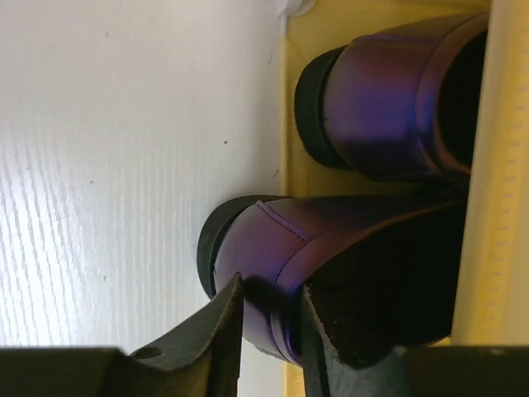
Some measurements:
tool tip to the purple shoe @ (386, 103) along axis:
5.9 cm
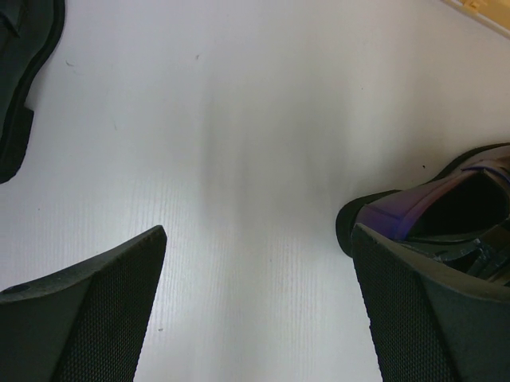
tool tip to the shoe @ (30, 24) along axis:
21.3 cm
